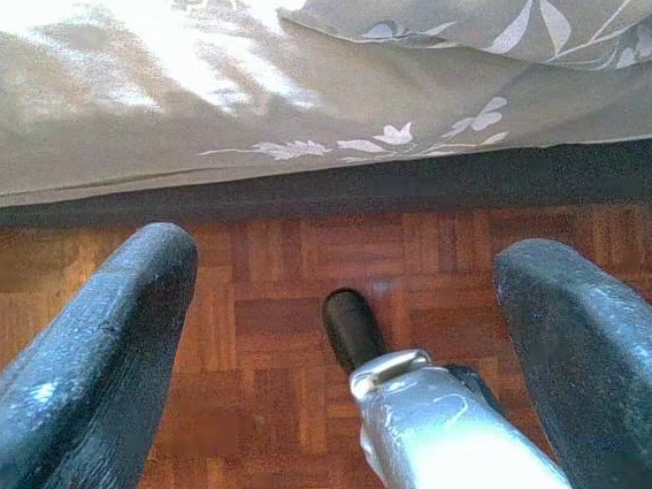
What depth would a depth sensor at the camera report for the spot at (383, 10), in centimetres? 18.6
How far does the spot at (623, 125) lie from the point of view of this shot, in centimetres? 31.4
Depth comparison between the spot at (258, 252) and the spot at (92, 395): which is farther? spot at (258, 252)
